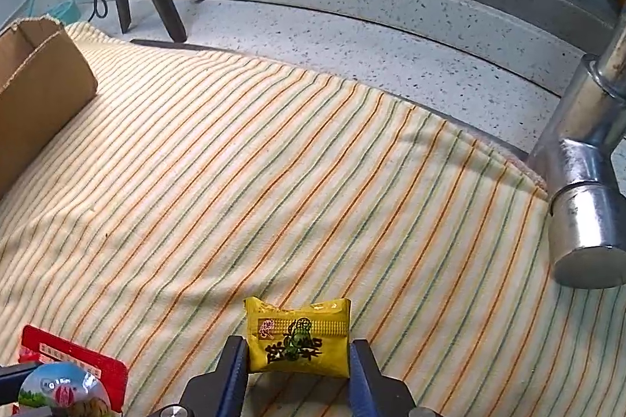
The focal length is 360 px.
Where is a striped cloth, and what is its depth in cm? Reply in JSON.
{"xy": [209, 180], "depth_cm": 17.0}
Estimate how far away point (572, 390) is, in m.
0.109
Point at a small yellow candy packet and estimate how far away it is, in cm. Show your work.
Location: (309, 339)
Endpoints: (247, 336), (348, 338)
Size in pixels = √((348 - 247)² + (338 - 336)²) = 101 px
True size ≈ 3.4 cm
Depth = focal length · true size / size in pixels = 360 · 3.4 / 101 = 12.1 cm
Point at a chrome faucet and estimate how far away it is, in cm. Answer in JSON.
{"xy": [592, 227], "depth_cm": 10.1}
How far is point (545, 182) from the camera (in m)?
0.143
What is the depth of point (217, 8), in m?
0.317
